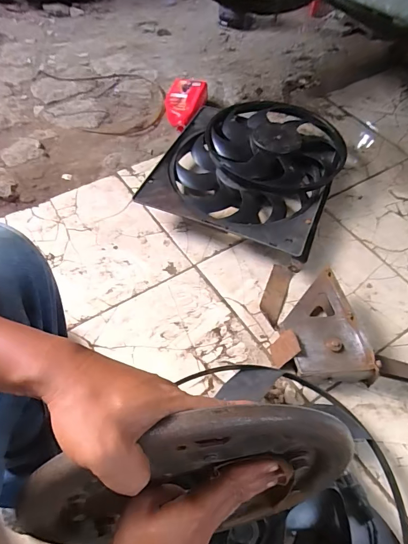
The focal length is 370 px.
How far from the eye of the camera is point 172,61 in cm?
142.1

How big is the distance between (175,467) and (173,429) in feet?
0.294

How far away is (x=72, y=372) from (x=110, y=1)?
1733mm

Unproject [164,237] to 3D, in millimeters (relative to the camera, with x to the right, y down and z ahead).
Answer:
(-95, -78, 928)

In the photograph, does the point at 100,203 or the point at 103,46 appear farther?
the point at 103,46

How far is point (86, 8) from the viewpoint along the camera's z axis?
153.7 cm

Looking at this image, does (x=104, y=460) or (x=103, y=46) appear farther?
(x=103, y=46)

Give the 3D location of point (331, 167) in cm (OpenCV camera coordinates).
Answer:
(34.1, -26.9, 100.7)

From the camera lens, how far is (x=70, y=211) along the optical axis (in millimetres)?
966

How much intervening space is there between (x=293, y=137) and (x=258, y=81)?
457mm

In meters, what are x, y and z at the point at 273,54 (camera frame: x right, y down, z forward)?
(0.249, -0.749, 1.375)

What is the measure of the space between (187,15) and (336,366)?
1.460 metres

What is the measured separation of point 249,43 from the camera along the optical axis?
1.469m

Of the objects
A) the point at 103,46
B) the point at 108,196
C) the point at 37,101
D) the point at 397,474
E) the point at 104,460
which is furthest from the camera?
the point at 103,46

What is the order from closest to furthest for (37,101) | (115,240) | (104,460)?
1. (104,460)
2. (115,240)
3. (37,101)

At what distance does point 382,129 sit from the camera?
3.825 feet

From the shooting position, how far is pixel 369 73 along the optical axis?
131.3cm

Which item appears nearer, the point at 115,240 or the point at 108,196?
the point at 115,240

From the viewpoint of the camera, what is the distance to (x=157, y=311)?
2.641 feet

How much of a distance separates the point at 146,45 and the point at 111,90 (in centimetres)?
33.6

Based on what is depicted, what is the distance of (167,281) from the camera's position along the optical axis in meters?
0.848

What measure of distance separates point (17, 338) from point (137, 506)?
0.543 ft

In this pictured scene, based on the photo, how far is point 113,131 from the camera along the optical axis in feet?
3.838
